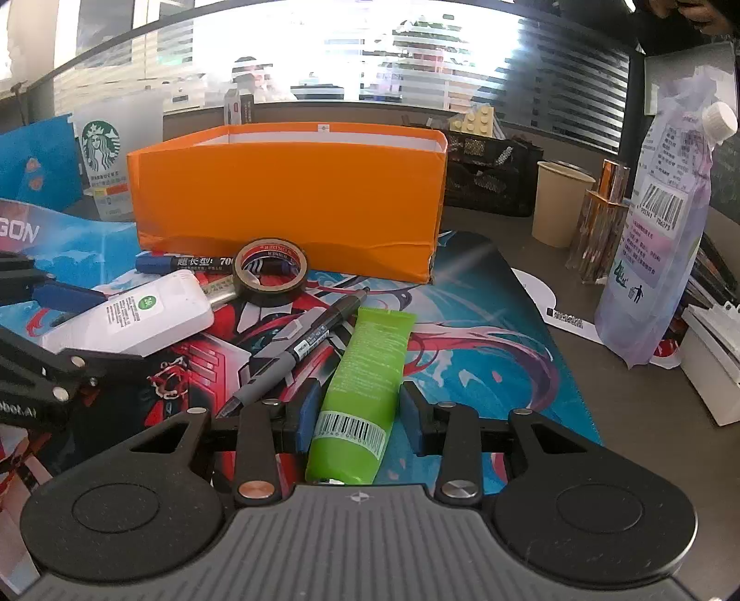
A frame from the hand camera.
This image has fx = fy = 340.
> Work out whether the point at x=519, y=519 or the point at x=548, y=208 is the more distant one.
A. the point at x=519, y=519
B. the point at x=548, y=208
B
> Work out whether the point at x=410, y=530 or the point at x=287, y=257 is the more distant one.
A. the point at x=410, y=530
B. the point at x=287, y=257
B
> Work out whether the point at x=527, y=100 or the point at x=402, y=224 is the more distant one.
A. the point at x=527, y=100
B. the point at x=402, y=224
A
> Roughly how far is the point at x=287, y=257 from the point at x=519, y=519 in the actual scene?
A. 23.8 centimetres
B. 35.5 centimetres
A
